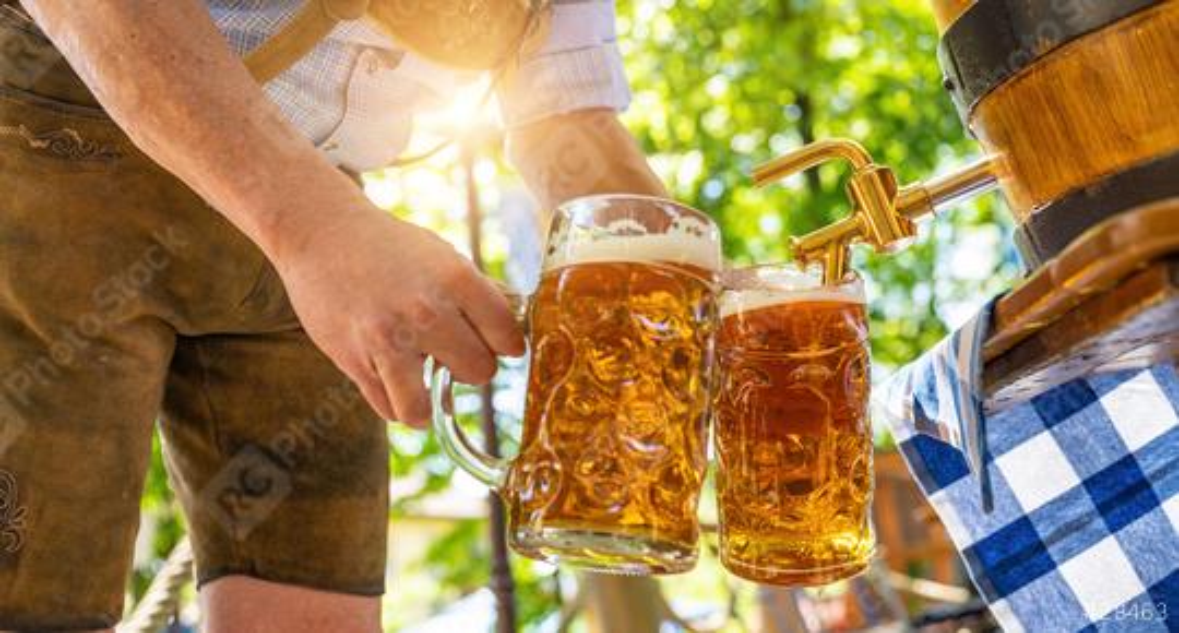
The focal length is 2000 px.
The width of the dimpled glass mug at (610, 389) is 144 mm.
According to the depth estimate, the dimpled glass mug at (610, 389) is 1061 mm from the camera.
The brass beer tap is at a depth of 1137 mm.
